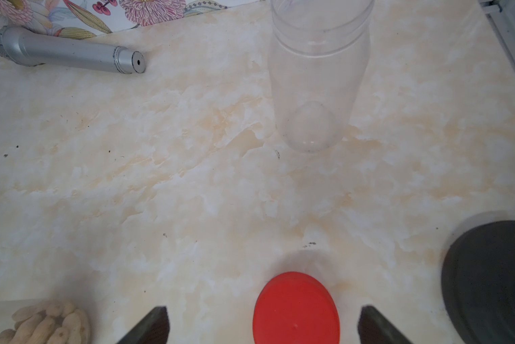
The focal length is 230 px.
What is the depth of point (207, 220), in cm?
23.6
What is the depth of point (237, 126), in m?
0.265
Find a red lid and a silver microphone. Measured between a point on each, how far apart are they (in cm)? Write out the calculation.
Red lid: at (296, 323), depth ~ 17.1 cm
Silver microphone: at (28, 48), depth ~ 32.0 cm
Difference across the image ~ 45.6 cm
Depth difference = 32.0 - 17.1 = 14.9 cm
Distance = sqrt(difference across the image**2 + depth difference**2) = sqrt(45.6**2 + 14.9**2) = 48.0 cm
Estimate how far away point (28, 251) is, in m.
0.257
